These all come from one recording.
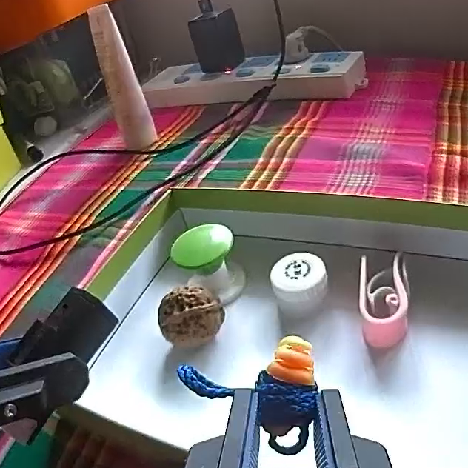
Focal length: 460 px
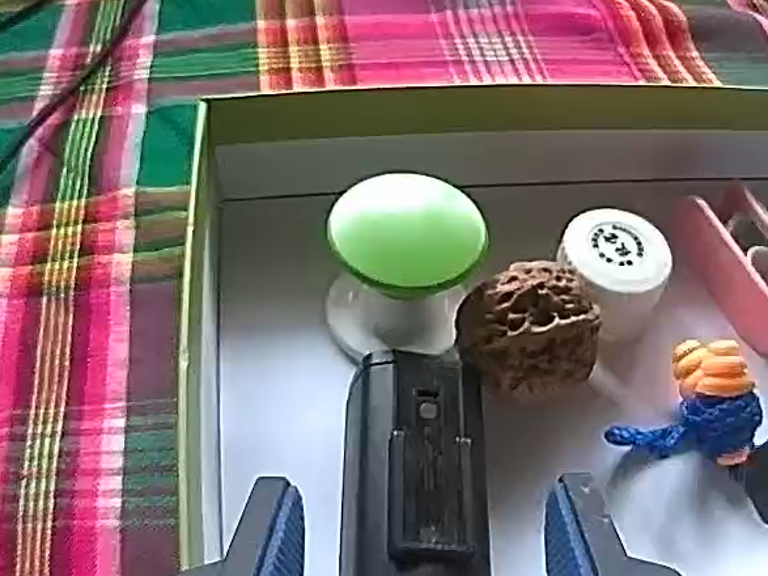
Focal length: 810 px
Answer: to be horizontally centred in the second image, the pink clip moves left.
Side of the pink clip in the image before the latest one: right.
